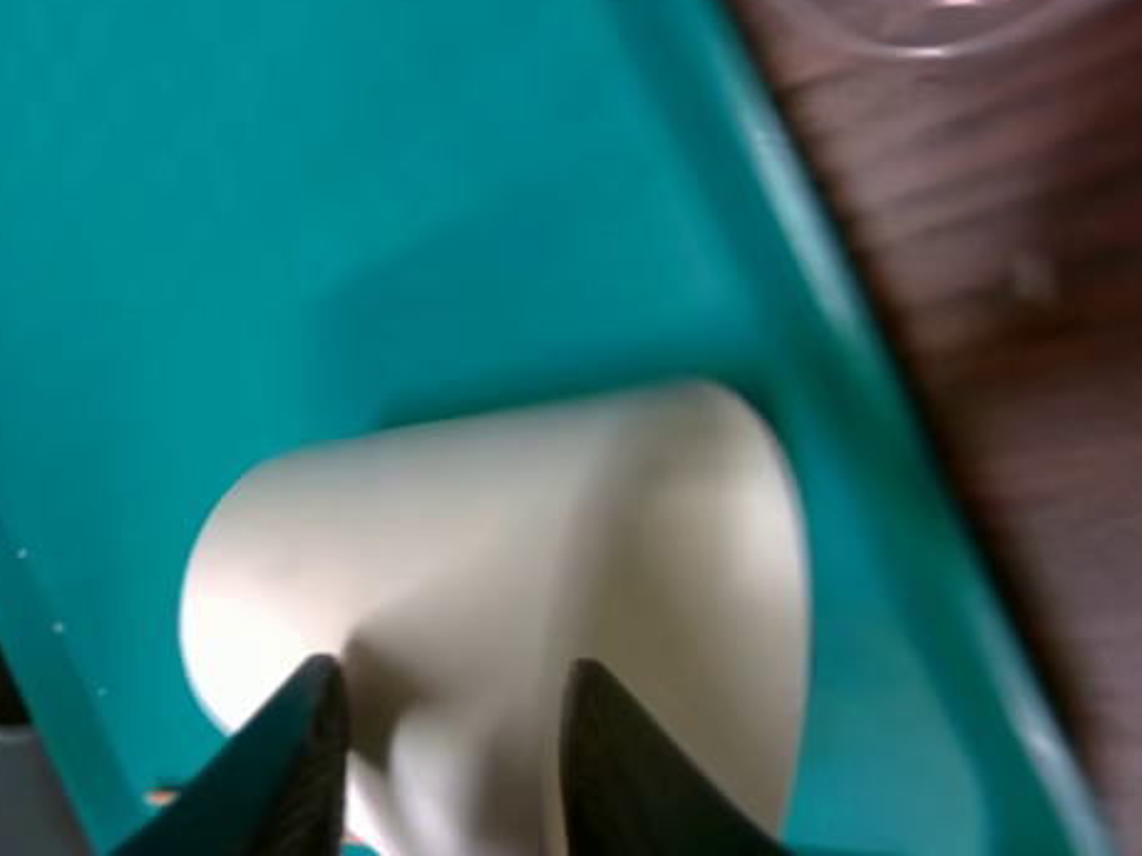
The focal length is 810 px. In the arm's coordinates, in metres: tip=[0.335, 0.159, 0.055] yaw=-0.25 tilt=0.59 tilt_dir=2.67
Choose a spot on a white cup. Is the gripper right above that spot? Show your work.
White cup: pixel (472, 549)
Going straight down, the gripper lands at: (451, 701)
Error right in the image ≈ -0.001 m
Error up in the image ≈ 0.017 m
Image right, in the arm's axes = (cos(yaw), sin(yaw)) = (cos(-0.25), sin(-0.25)) = (0.969, -0.247)
Image up, in the arm's axes = (-sin(yaw), cos(yaw)) = (0.247, 0.969)
Move = error right * image right + error up * image up = -0.001 * (0.969, -0.247) + 0.017 * (0.247, 0.969) = (0.003, 0.017) m
New position = tip + move = (0.335, 0.159) + (0.003, 0.017) = (0.338, 0.176) m
Length of the move = sqrt(0.003^2 + 0.017^2) = 0.017 m
Lined up (within 0.02 m)? 0.017 < 0.02, so yes
